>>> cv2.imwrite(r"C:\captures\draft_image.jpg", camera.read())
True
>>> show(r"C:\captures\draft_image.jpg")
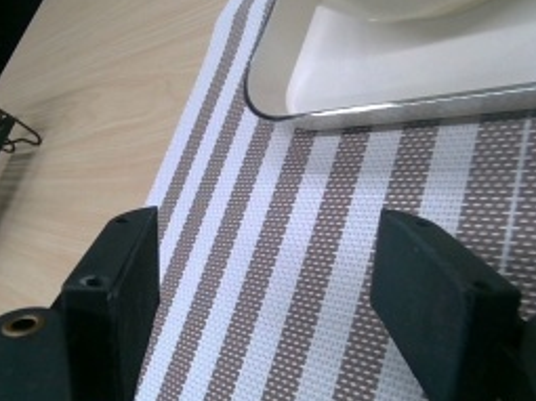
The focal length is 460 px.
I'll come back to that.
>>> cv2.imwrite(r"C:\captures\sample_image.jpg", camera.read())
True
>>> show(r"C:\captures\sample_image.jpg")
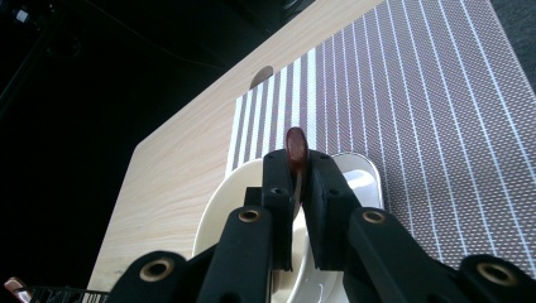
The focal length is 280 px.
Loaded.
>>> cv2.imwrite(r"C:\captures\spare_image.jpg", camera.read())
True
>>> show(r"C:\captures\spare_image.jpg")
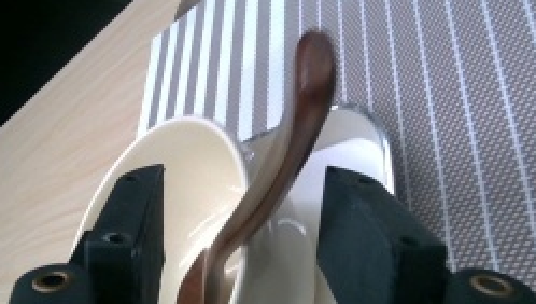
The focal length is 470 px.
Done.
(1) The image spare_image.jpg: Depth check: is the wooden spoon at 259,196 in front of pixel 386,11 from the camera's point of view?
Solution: Yes.
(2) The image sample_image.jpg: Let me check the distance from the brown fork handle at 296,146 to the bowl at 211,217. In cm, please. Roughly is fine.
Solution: The segment joining the brown fork handle at 296,146 and the bowl at 211,217 has a length of 16 centimetres.
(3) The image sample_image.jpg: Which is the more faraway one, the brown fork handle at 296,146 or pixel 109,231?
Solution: Measured from the camera, the farther of the brown fork handle at 296,146 and pixel 109,231 is pixel 109,231.
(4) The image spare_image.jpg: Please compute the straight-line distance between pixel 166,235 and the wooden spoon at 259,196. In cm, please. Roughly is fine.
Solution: The real-world distance between pixel 166,235 and the wooden spoon at 259,196 is approximately 14 centimetres.
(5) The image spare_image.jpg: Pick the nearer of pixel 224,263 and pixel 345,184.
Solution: When pixel 224,263 and pixel 345,184 are compared by distance to the camera, the closer is pixel 345,184.
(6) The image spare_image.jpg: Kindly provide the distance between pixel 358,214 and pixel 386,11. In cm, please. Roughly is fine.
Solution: Pixel 358,214 and pixel 386,11 sit about 17 centimetres from each other.
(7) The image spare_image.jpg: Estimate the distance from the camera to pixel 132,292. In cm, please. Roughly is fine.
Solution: Pixel 132,292 is at a depth of 7 centimetres.
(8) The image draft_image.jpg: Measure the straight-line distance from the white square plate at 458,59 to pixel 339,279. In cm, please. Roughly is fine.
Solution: The distance separating the white square plate at 458,59 and pixel 339,279 is roughly 8 centimetres.
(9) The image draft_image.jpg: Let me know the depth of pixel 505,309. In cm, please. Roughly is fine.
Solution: Pixel 505,309 is at a depth of 7 centimetres.
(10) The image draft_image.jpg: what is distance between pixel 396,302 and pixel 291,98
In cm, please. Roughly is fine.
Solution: Pixel 396,302 and pixel 291,98 sit about 12 centimetres from each other.
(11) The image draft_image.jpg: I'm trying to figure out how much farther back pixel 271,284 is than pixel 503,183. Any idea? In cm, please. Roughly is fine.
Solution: The depth of pixel 271,284 exceeds that of pixel 503,183 by 3 centimetres.
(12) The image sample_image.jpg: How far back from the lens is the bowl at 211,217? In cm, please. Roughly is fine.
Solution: The image puts the bowl at 211,217 at a depth of 23 centimetres.
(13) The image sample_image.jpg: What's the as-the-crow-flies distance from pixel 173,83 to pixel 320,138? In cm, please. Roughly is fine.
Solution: Measured in 3D, the distance from pixel 173,83 to pixel 320,138 is 151 centimetres.
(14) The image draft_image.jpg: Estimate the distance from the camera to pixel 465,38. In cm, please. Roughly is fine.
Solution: Along the camera's viewing axis, pixel 465,38 is 15 centimetres out.
